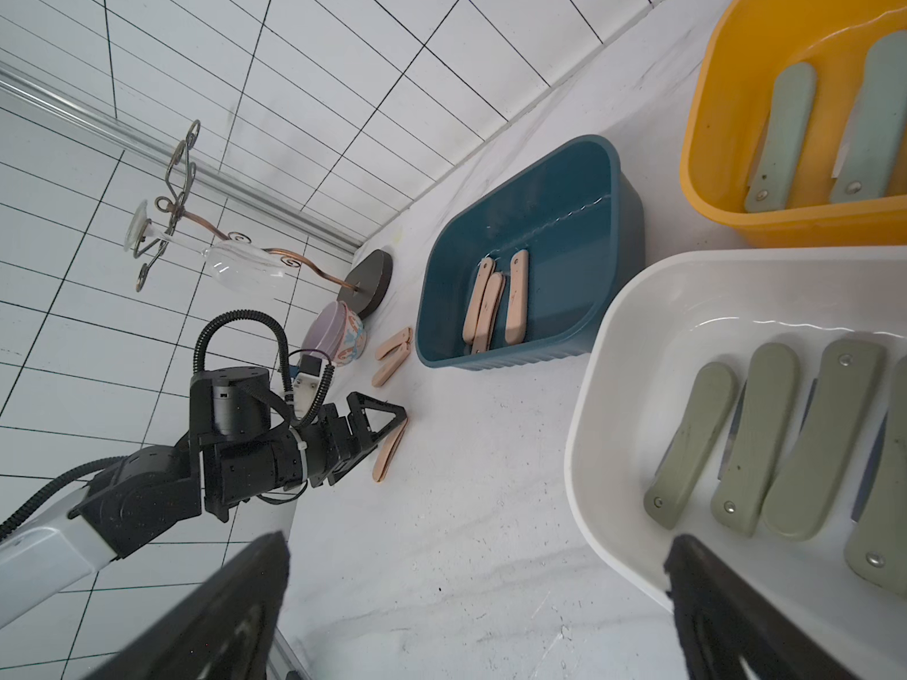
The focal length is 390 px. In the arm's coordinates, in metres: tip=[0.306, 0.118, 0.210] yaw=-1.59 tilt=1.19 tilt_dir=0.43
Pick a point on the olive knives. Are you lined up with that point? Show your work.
Olive knives: at (804, 444)
Going straight down, the gripper lands at: (743, 569)
Gap right in the image ~ 0.047 m
Gap up in the image ~ 0.052 m
Image right, in the arm's axes = (cos(yaw), sin(yaw)) = (cos(-1.59), sin(-1.59)) = (-0.019, -1.000)
Image up, in the arm's axes = (-sin(yaw), cos(yaw)) = (1.000, -0.019)
Move = gap right * image right + gap up * image up = 0.047 * (-0.019, -1.000) + 0.052 * (1.000, -0.019) = (0.051, -0.048) m
New position = tip + move = (0.306, 0.118) + (0.051, -0.048) = (0.357, 0.070) m
Length of the move = sqrt(0.051**2 + (-0.048)**2) = 0.070 m
Lined up (within 0.02 m)? 0.070 >= 0.02, so no
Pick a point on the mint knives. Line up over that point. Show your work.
Mint knives: at (884, 116)
Going straight down, the gripper lands at: (743, 569)
Gap right in the image ~ 0.134 m
Gap up in the image ~ 0.197 m
Image right, in the arm's axes = (cos(yaw), sin(yaw)) = (cos(-1.59), sin(-1.59)) = (-0.019, -1.000)
Image up, in the arm's axes = (-sin(yaw), cos(yaw)) = (1.000, -0.019)
Move = gap right * image right + gap up * image up = 0.134 * (-0.019, -1.000) + 0.197 * (1.000, -0.019) = (0.194, -0.138) m
New position = tip + move = (0.306, 0.118) + (0.194, -0.138) = (0.500, -0.020) m
Length of the move = sqrt(0.194**2 + (-0.138)**2) = 0.238 m
Already lined up (within 0.02 m)? 0.238 >= 0.02, so no
